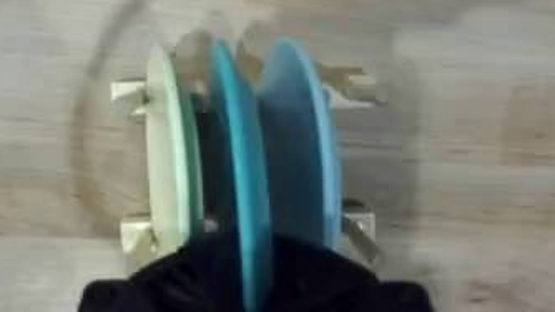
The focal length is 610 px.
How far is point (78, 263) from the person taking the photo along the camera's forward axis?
0.31 m

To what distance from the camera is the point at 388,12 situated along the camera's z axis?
1.008 feet

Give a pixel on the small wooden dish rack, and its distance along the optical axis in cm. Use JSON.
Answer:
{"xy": [351, 83], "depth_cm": 29.4}

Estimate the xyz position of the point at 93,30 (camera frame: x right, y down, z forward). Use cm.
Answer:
(-8.8, -6.0, 29.2)

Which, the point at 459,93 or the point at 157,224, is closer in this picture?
the point at 157,224

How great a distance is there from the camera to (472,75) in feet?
1.04

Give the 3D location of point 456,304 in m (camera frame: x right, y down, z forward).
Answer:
(0.098, 0.082, 0.334)

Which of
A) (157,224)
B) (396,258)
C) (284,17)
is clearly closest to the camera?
(157,224)

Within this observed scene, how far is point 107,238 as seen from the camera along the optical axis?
306mm

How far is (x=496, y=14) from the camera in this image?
313mm

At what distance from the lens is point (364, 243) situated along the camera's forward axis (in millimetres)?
310

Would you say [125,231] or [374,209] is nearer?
[125,231]

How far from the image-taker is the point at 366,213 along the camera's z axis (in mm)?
306

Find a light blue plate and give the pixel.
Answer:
[296,130]

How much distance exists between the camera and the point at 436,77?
31.4 cm

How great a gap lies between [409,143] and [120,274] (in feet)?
0.54

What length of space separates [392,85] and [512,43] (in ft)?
0.21

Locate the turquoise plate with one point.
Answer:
(235,163)

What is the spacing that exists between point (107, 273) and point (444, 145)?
0.614ft

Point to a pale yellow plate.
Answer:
[168, 146]

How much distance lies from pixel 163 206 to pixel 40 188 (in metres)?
0.08
